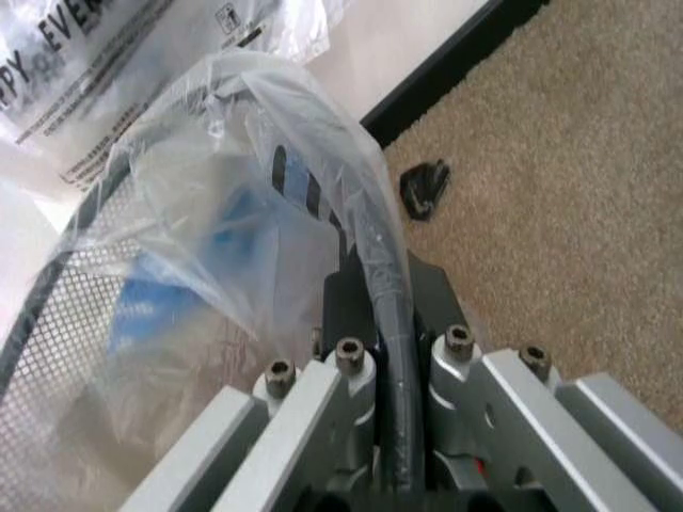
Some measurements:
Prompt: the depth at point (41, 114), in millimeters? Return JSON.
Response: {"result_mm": 267}

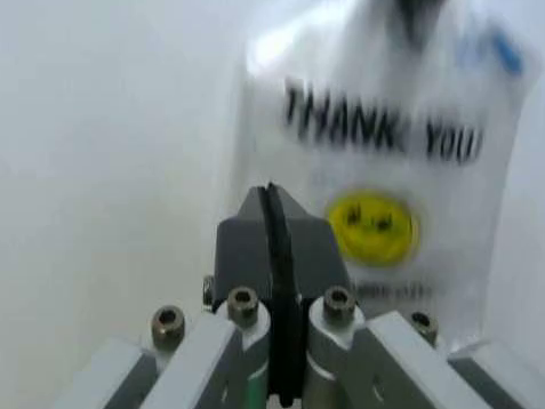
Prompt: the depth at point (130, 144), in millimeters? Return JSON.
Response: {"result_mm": 365}

